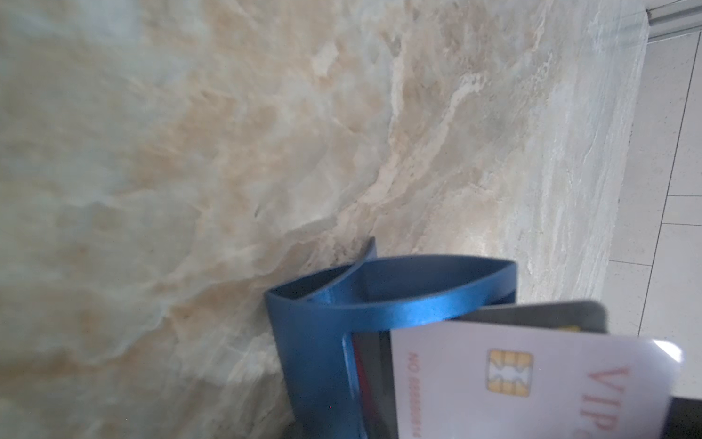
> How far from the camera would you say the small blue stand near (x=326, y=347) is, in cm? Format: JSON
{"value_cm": 7.1}
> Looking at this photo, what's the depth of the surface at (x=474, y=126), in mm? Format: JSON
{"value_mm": 150}
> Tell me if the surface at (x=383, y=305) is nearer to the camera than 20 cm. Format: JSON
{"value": true}
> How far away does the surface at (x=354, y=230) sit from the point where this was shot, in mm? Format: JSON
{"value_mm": 100}
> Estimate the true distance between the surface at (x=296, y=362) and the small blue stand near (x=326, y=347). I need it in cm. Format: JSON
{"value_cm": 1.2}
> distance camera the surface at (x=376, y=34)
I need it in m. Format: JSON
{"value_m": 0.101}
